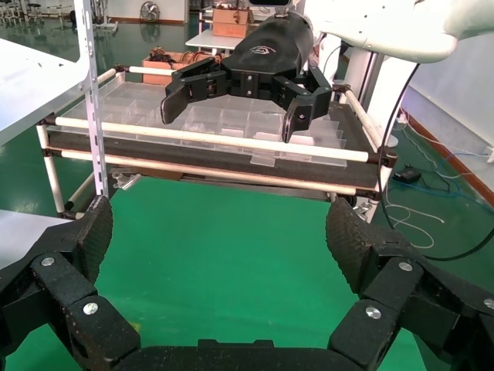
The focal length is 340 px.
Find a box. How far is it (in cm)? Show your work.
Location: (232, 21)
Endpoints: (213, 23), (249, 24)
Size in pixels = sqrt((249 - 213)**2 + (24 - 23)**2) = 36 px
Real size ~ 44.8 cm
Distance = focal length * real size / size in pixels = 340 * 44.8 / 36 = 423.1 cm
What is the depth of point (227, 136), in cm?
113.9
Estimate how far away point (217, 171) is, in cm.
108.9
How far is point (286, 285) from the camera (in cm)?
61.8
